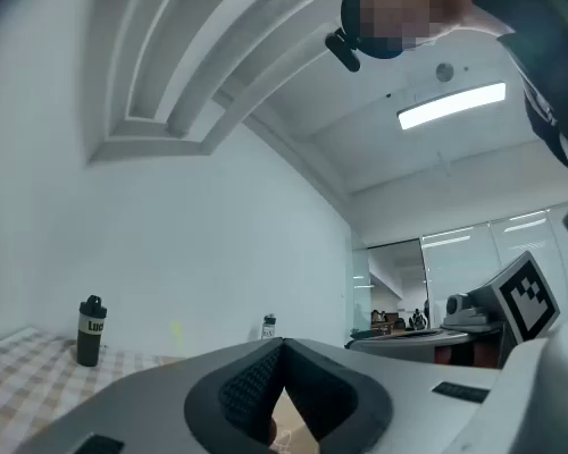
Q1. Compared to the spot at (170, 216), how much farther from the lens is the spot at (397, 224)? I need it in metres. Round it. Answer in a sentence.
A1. The depth offset of the spot at (397, 224) relative to the spot at (170, 216) is 1.8 m.

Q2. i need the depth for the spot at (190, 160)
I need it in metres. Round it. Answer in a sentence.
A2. The z-distance from the camera to the spot at (190, 160) is 0.9 m.

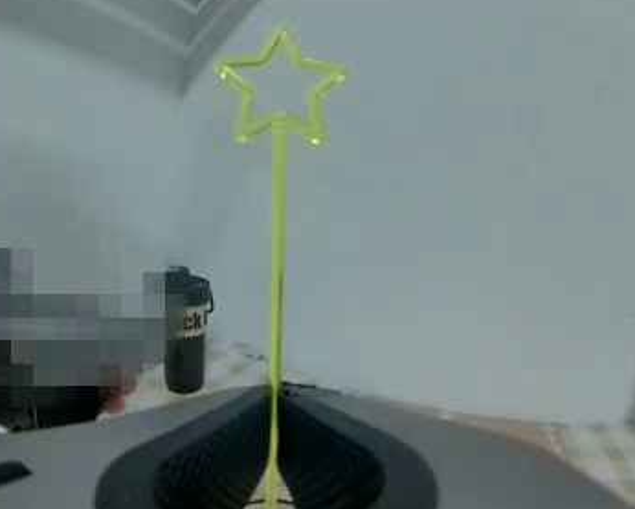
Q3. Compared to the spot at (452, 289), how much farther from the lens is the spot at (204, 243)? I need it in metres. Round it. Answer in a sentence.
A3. The depth offset of the spot at (204, 243) relative to the spot at (452, 289) is 0.2 m.

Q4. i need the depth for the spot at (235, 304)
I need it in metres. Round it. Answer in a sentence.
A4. The z-distance from the camera to the spot at (235, 304) is 0.6 m.

